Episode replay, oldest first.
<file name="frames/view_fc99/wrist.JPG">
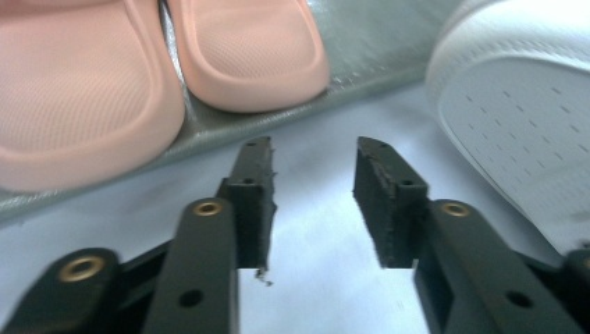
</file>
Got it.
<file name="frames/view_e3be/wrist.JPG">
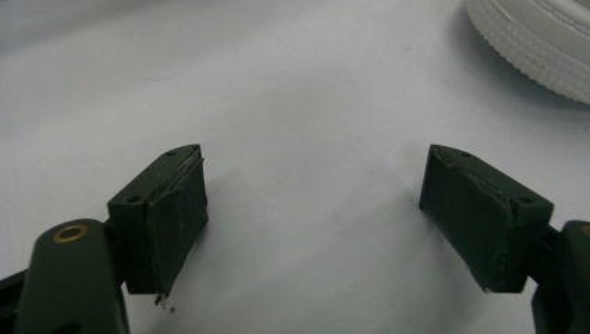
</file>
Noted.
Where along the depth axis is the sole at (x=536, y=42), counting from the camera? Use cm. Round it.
11cm.

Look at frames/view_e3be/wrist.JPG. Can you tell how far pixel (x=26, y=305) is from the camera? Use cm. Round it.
5cm.

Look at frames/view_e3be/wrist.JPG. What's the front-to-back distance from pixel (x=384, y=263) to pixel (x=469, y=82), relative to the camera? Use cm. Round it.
3cm.

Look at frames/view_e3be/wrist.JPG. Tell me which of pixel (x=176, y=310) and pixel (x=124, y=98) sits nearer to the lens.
Pixel (x=176, y=310).

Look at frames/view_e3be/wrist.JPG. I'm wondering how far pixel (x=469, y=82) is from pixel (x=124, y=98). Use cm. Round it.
15cm.

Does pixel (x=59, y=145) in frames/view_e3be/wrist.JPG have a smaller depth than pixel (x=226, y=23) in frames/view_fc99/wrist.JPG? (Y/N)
Y.

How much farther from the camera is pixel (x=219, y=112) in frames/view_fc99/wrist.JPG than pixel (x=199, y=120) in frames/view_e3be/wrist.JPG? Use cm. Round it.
5cm.

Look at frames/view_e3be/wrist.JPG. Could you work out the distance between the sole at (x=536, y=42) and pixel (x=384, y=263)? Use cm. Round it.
10cm.

